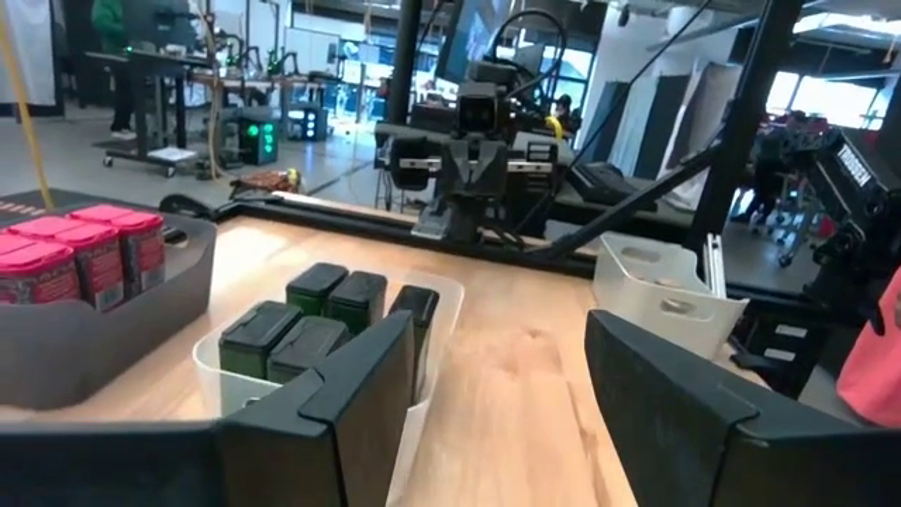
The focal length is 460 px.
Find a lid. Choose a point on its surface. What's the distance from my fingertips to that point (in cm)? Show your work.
Where the fingertips would meet: at (496, 338), depth ~ 11.0 cm
Lid: at (361, 288), depth ~ 35.4 cm
Forward = object depth - fingertip depth = 35.4 - 11.0 = 24.4 cm
Right of the fingertips ~ -8.2 cm
Down from the fingertips ~ 0.4 cm
Distance = sqrt(forward**2 + right**2 + down**2) = sqrt(24.4**2 + (-8.2)**2 + 0.4**2) = 25.7 cm
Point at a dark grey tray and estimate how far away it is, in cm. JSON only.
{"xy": [71, 345], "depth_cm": 29.2}
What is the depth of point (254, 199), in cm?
76.6
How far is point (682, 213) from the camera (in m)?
1.00
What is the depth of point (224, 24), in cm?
430.8
